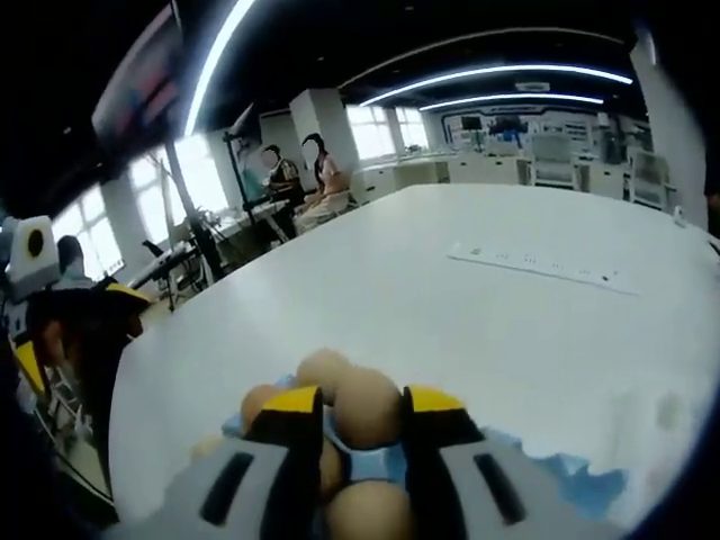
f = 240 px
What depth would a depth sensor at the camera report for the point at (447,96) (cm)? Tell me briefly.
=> Roughly 446.5 centimetres.
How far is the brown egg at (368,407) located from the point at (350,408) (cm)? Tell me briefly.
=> Around 1.0 centimetres.
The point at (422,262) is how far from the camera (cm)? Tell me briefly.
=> It's 33.0 centimetres away.
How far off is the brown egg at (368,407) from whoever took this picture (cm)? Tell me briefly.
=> The brown egg at (368,407) sits about 10.4 centimetres away.
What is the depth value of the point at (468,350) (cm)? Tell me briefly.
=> I'd say 17.6 centimetres.
